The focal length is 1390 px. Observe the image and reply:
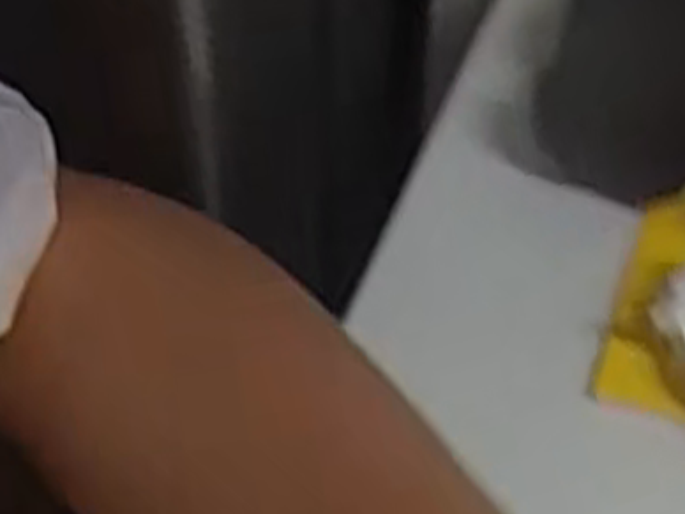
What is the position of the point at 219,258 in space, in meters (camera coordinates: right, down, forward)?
(-0.026, 0.001, 0.302)

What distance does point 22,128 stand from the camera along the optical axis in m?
0.303

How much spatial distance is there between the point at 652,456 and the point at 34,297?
15.1cm

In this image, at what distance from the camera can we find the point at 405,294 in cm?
35.0

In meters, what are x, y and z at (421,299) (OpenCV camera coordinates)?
(0.020, 0.011, 0.350)

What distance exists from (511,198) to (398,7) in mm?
75

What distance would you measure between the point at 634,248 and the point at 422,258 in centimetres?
5.6

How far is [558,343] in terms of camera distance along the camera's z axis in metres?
0.346

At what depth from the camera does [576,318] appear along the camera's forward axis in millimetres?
349

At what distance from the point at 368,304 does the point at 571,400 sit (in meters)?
0.056

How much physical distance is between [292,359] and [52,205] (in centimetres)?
6.9

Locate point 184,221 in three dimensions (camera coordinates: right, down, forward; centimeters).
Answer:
(-3.5, -0.8, 31.5)

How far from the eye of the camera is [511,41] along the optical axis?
1.342 ft

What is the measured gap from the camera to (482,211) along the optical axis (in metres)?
0.371

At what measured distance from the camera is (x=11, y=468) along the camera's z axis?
18.44 inches

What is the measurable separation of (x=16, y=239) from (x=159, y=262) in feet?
0.098

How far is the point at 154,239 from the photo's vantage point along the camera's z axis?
0.308m

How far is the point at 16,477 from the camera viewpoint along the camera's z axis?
0.472 meters
